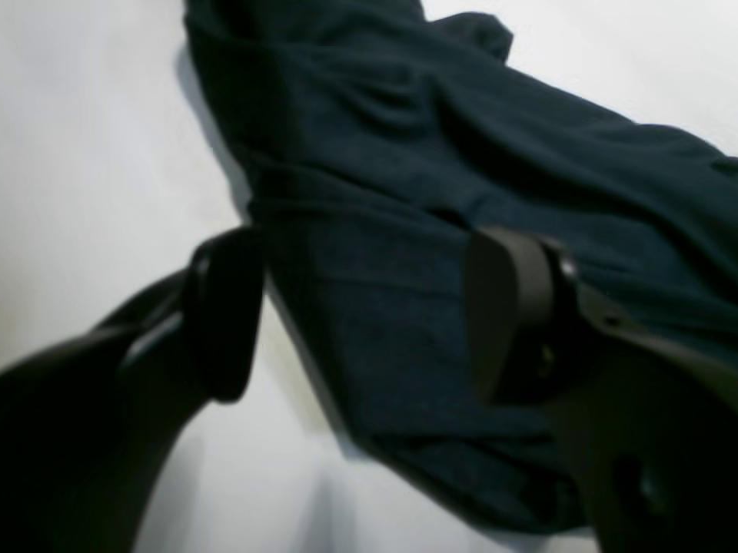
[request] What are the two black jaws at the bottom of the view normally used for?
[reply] Gripping and picking things up
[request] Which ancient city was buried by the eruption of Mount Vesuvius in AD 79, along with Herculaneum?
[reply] Pompeii
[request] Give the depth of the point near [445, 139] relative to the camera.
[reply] 22.8 cm
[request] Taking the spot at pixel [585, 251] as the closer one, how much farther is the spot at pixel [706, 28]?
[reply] 13.1 cm
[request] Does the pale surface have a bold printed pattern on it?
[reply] No, it looks plain, with no bold printed pattern.
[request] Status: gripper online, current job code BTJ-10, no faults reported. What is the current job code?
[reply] The current job code is BTJ-10.
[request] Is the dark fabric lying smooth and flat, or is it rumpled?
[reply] It is rumpled, with several creases and folds.
